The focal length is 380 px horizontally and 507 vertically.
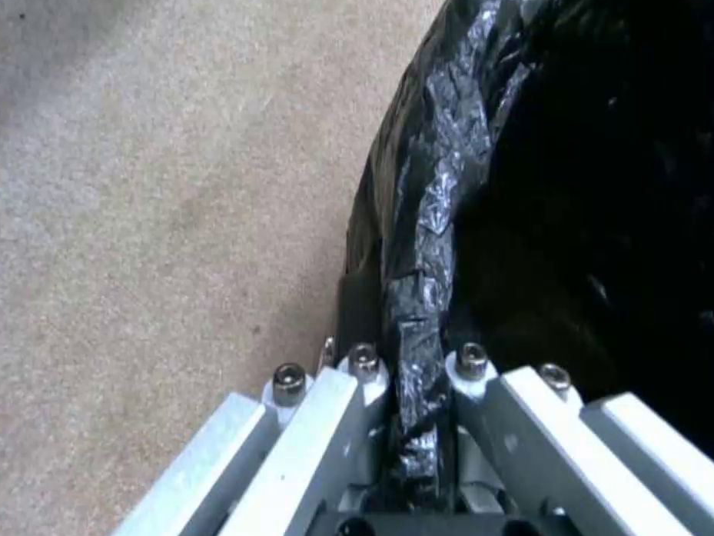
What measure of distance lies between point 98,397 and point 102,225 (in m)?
0.10

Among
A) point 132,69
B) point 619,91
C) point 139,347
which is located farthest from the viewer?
point 132,69

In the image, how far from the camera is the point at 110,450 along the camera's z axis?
0.890 feet

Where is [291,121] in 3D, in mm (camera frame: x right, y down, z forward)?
(-66, -111, 378)

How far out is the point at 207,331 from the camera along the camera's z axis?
310mm

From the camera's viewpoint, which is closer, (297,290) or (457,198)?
(457,198)

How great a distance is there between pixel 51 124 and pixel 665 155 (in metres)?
0.42

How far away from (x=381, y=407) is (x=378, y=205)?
0.05m

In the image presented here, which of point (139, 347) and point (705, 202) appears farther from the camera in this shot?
point (139, 347)

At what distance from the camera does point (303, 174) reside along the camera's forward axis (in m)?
0.37

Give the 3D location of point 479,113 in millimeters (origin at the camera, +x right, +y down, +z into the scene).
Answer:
(37, -35, 111)

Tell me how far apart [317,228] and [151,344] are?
6.25 inches

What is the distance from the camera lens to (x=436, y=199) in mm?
100

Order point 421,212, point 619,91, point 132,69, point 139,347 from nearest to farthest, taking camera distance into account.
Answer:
point 421,212 < point 619,91 < point 139,347 < point 132,69

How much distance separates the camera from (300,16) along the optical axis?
0.41 m

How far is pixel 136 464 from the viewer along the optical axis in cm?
27.4

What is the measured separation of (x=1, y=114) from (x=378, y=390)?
0.37m

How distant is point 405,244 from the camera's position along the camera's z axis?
9.7 centimetres

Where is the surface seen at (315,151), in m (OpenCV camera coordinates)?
(-0.042, -0.089, 0.379)

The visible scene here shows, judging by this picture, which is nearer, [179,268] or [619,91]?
[619,91]

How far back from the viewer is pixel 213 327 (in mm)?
312

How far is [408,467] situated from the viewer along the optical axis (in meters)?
0.08

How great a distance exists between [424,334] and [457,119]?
5.0 cm
